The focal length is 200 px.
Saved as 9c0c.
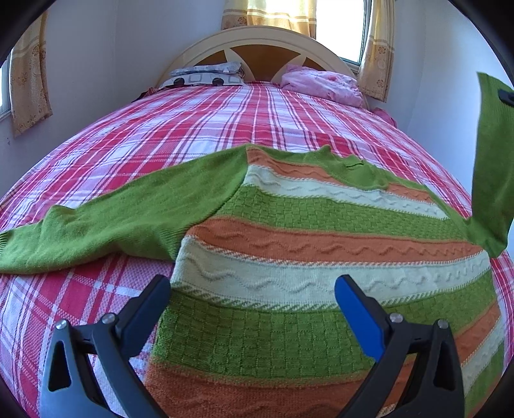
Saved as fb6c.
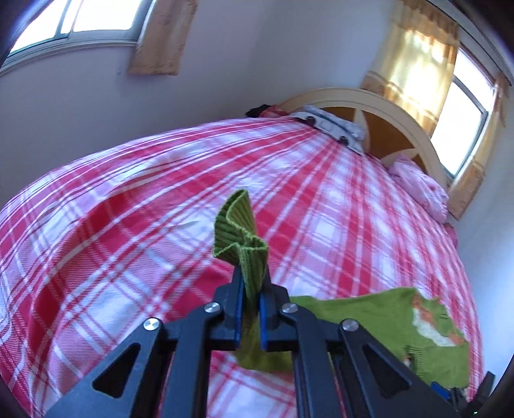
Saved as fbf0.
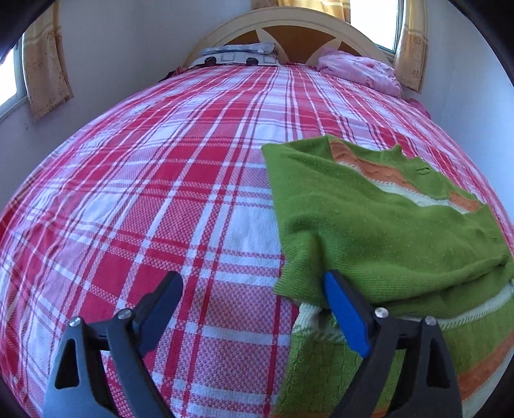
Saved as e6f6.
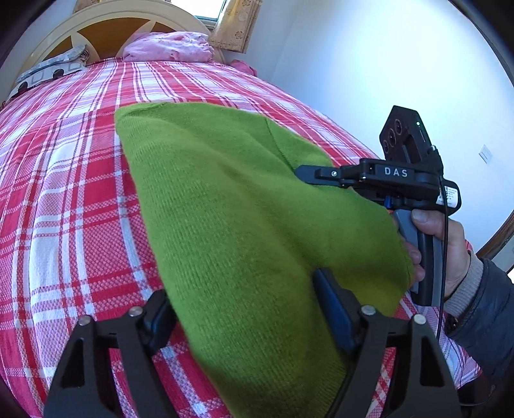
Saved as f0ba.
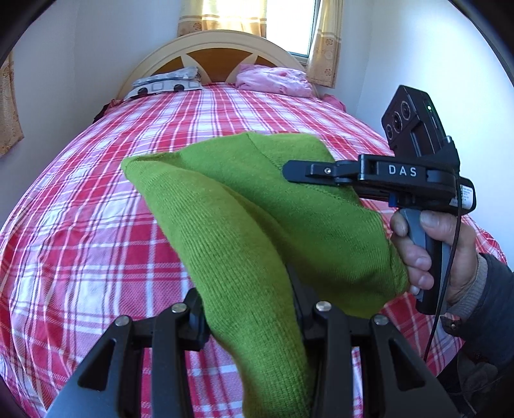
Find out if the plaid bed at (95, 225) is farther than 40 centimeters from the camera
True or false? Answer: false
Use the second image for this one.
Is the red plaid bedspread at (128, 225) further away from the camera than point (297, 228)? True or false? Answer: false
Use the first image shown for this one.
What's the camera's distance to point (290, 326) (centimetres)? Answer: 10.9
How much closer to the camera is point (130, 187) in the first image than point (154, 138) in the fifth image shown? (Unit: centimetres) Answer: 25.2
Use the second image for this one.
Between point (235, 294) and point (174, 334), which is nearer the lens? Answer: point (174, 334)
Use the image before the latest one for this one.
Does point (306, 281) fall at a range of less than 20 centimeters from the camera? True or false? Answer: true
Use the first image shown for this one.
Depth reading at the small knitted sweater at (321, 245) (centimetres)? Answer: 16.3
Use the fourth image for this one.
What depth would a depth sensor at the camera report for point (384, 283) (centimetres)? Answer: 13.0
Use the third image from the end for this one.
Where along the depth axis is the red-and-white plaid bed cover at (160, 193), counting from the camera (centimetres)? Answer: 17.8
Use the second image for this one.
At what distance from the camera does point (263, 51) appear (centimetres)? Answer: 137.3
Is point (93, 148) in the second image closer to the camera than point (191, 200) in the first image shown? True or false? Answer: false
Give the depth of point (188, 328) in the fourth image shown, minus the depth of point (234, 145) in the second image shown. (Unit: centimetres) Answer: -42.9
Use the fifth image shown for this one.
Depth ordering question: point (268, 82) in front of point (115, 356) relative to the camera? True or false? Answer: false
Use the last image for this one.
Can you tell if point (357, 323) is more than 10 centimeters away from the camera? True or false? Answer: false
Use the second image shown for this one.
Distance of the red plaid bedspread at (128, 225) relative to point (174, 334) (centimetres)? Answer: 19.7
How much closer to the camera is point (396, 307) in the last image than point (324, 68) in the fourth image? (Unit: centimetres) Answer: 99.5
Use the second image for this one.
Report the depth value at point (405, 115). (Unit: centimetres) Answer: 106.5
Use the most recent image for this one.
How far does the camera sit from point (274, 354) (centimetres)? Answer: 6.4
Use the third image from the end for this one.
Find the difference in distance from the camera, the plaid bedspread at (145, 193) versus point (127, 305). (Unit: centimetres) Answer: 7.4
